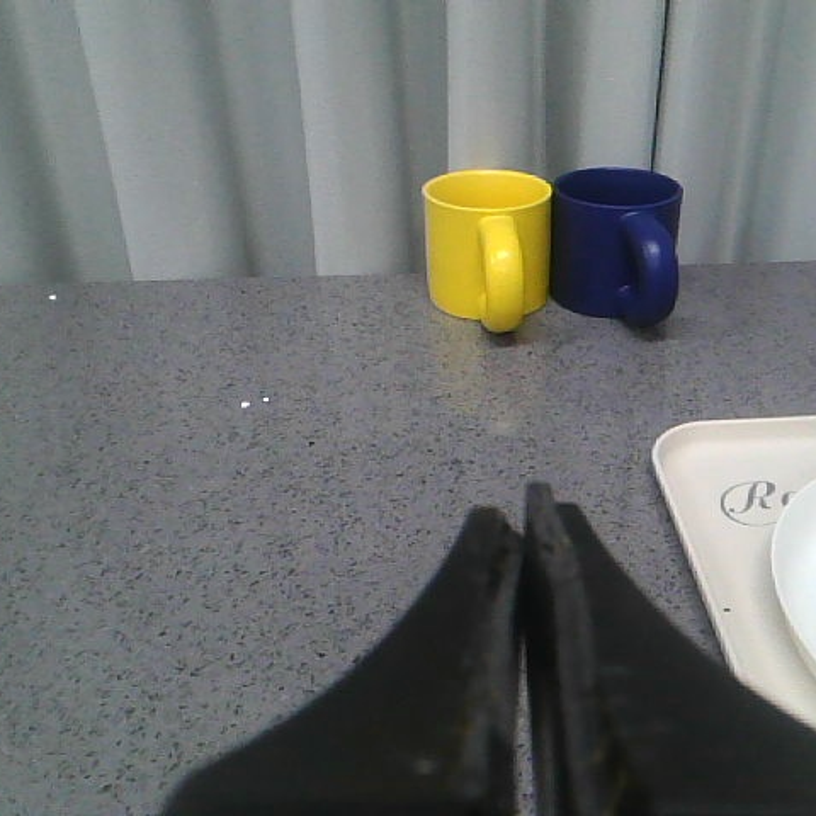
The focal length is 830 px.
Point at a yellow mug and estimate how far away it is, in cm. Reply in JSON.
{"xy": [487, 216], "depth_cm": 53.1}
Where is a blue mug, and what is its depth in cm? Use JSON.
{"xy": [614, 213], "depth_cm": 53.5}
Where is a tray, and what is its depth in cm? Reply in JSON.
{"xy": [728, 475], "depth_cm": 42.0}
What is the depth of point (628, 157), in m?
0.614
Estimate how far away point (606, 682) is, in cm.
7.2
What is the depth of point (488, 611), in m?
0.088
